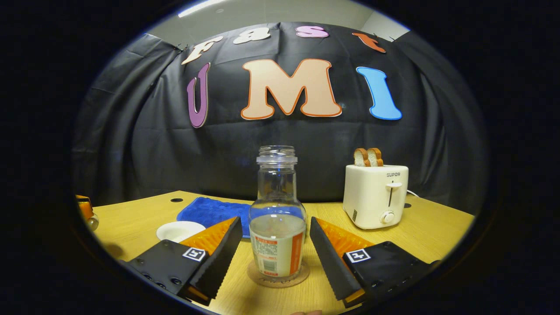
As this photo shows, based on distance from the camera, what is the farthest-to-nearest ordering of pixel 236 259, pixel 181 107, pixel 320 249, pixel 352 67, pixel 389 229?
1. pixel 181 107
2. pixel 352 67
3. pixel 389 229
4. pixel 236 259
5. pixel 320 249

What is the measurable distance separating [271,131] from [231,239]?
16.24 inches

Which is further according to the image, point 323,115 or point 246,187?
point 246,187

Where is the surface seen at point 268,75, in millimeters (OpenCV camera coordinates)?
(-47, -359, 431)

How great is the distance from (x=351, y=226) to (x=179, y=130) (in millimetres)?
794

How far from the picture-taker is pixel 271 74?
429 millimetres

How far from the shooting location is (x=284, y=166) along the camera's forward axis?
12.5 cm

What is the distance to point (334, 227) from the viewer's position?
0.12 meters

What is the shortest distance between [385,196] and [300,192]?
0.31 m

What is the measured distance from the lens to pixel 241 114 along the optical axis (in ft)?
1.53

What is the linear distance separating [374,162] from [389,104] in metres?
0.31

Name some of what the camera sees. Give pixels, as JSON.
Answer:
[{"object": "coaster", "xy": [278, 276]}]

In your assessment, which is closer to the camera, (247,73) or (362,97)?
(362,97)

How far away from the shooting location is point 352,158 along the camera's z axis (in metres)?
0.43

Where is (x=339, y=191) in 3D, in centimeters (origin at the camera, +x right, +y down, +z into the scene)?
(20.8, 12.4, 46.1)

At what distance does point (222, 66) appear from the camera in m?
0.48

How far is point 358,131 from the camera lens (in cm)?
41.9

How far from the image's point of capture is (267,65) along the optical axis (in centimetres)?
42.6
